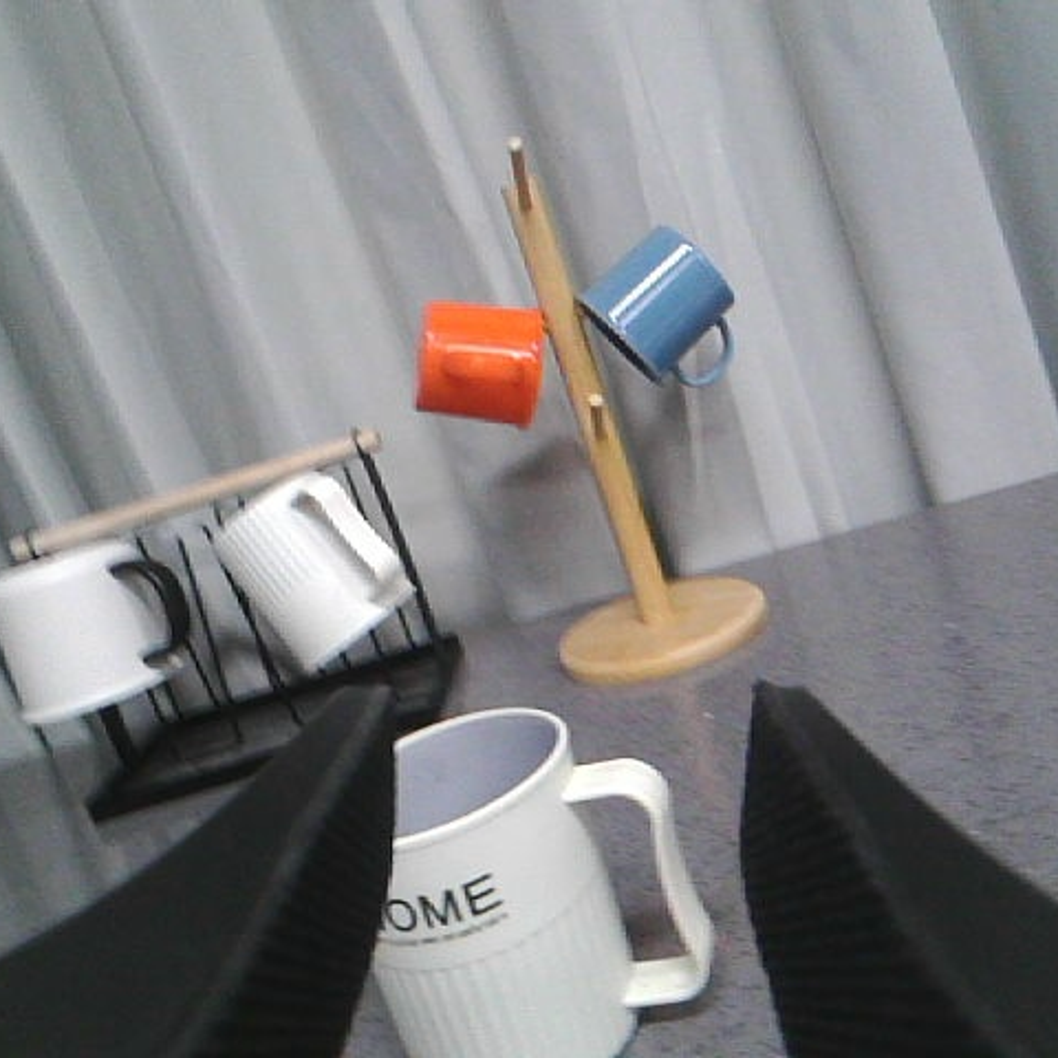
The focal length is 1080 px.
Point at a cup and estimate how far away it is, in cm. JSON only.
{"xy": [664, 296], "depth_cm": 64.6}
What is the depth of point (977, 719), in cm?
47.0
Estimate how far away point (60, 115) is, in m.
0.797
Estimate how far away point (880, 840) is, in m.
0.082
